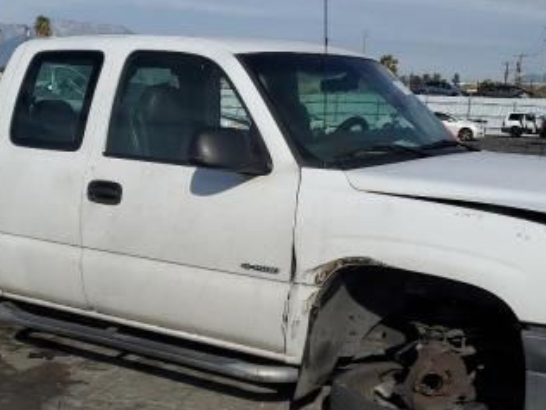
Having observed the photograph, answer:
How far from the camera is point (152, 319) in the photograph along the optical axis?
468 cm

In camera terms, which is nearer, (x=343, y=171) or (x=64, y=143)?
(x=343, y=171)

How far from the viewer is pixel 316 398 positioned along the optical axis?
16.5ft

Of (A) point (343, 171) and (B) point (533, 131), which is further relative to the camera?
(B) point (533, 131)

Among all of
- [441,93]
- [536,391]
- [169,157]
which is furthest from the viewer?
[441,93]

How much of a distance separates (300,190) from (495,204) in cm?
89

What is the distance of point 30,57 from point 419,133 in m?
2.26

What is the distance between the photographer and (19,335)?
6058 mm

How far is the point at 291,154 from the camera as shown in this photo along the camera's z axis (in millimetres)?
4210

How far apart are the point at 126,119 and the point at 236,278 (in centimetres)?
110

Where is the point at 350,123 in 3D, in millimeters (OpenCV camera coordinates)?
(395, -414, 4670)

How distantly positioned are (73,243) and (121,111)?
76cm

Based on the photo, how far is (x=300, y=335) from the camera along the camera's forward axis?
13.7ft

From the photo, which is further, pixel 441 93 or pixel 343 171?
pixel 441 93

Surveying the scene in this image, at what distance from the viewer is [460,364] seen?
4.18 m

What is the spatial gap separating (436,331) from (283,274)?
77 cm

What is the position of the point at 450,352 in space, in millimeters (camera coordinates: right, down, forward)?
(827, 687, 4177)

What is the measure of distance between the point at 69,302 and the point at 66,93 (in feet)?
3.80

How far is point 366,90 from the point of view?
16.4ft

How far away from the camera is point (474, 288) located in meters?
3.88

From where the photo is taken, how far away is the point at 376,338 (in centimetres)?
450

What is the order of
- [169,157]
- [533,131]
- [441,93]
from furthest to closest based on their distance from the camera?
[441,93] > [533,131] > [169,157]

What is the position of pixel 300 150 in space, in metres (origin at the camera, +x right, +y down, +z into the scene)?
(0.13, -0.25, 4.24)
